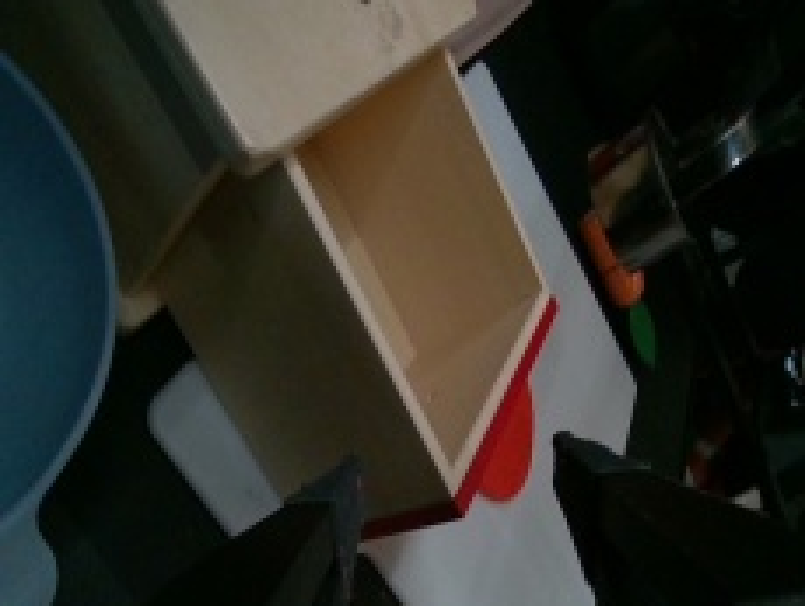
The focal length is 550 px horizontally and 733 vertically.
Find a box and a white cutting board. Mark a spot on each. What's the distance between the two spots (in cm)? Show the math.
Box: pixel (379, 292), depth ≈ 30.0 cm
White cutting board: pixel (498, 593), depth ≈ 32.1 cm
Gap in the image plane ≈ 14.6 cm
Depth gap = 32.1 - 30.0 = 2.1 cm
Straight-line distance = √(gap in the image plane² + depth gap²) = √(14.6² + 2.1²) = 14.8 cm
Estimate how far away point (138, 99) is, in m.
0.157
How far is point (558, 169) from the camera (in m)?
0.510
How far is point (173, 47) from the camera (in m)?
0.131
